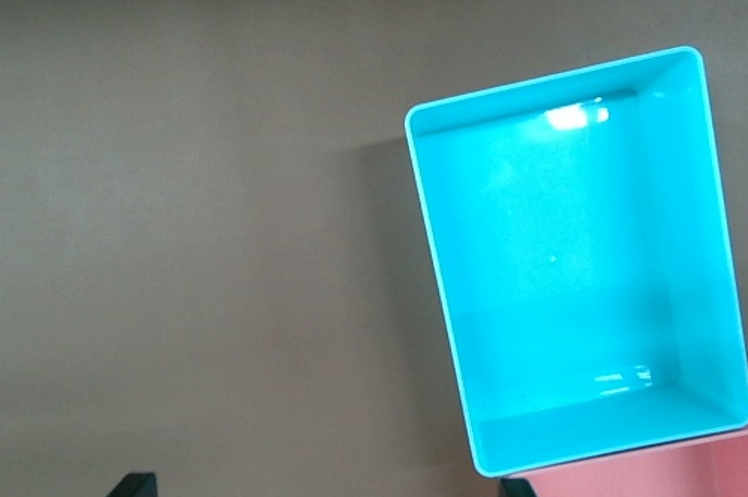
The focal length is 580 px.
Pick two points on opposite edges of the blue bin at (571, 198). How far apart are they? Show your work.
True span ≈ 25.4 cm
Opposite edges: (440, 291), (728, 233)
Span in pixels = √((728 - 440)² + (291 - 233)²) = 294 px
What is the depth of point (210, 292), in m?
0.591
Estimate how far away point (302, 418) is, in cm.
60.0
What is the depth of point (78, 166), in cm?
58.2
